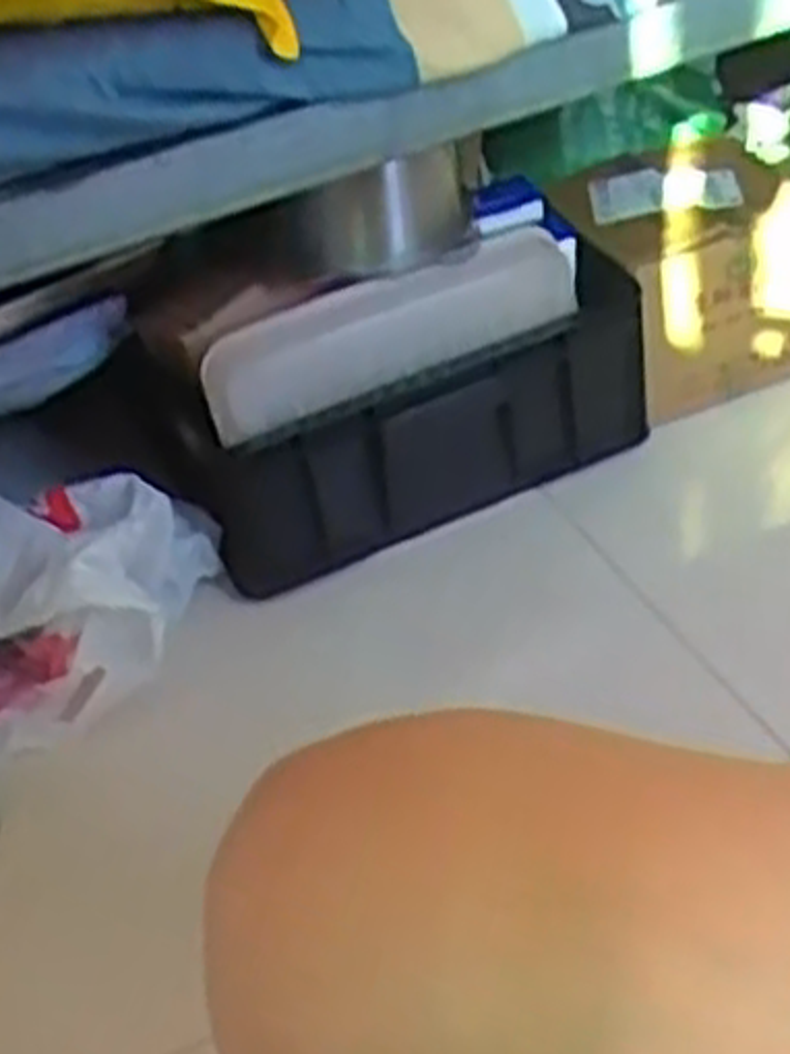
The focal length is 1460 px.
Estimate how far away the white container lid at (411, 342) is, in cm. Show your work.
Edge pixels: (204, 397), (567, 257)
Real size ≈ 29.0 cm
Size in pixels = sqrt((567 - 204)^2 + (397 - 257)^2) = 389 px
Depth = focal length * real size / size in pixels = 1460 * 29.0 / 389 = 108.8 cm
